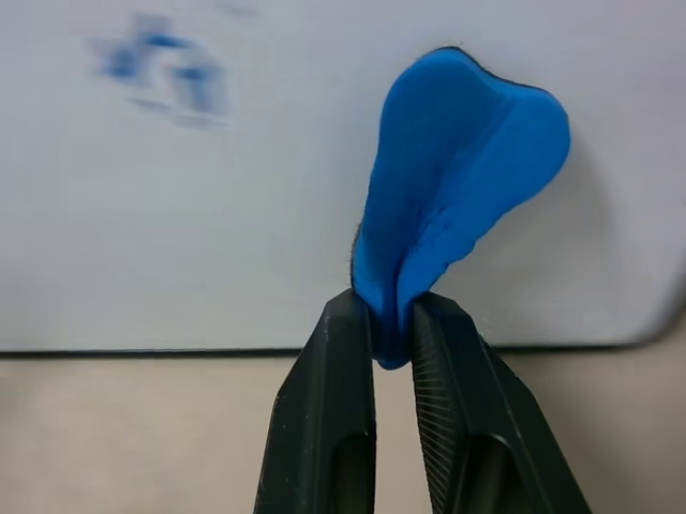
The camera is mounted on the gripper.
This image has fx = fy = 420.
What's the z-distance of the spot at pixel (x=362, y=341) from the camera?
Roughly 2.9 in.
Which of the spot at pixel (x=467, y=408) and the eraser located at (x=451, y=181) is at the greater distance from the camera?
The eraser located at (x=451, y=181).
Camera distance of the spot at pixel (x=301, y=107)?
Roughly 3.6 in.
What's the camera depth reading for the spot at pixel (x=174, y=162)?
Roughly 4.1 in.
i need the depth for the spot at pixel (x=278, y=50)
Roughly 3.3 in.
